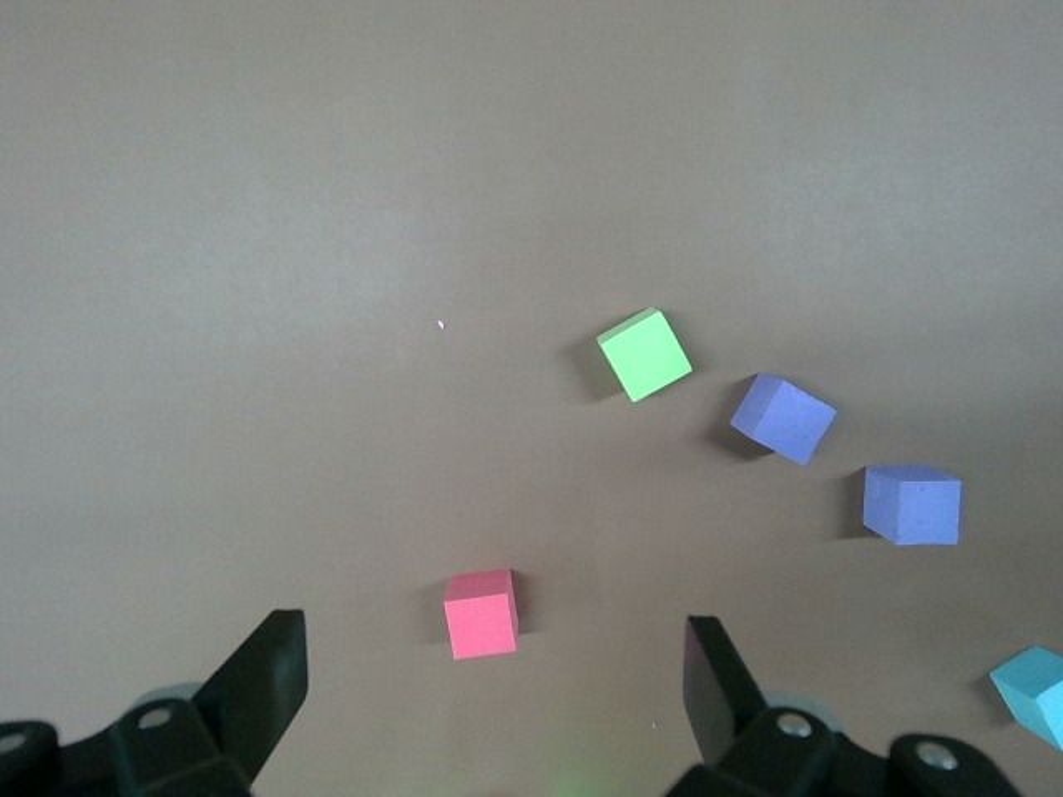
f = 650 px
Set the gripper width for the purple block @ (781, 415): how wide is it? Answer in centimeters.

The purple block @ (781, 415): about 7.6 centimeters.

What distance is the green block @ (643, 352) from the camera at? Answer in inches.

22.2 inches from the camera.

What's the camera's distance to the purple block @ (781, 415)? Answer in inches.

Roughly 22.7 inches.

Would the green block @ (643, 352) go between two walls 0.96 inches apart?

No.

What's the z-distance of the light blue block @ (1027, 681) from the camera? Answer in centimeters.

That's 65.1 centimeters.

